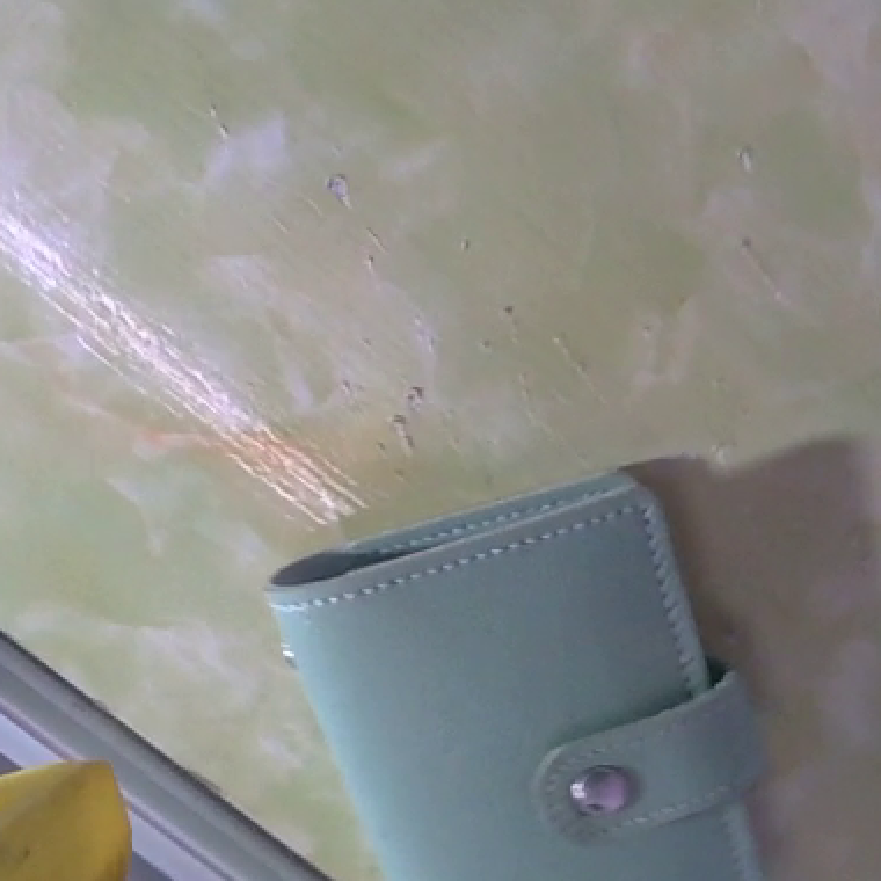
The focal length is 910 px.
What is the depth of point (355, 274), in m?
0.169
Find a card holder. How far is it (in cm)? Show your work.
Position in the image: (518, 745)
Endpoints: (359, 820), (739, 677)
Apparent size = sqrt((739 - 359)^2 + (820 - 677)^2) = 406 px
True size: about 7.8 cm
Depth = focal length * true size / apparent size = 910 * 7.8 / 406 = 17.5 cm
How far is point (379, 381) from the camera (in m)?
0.174
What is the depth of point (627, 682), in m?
0.166
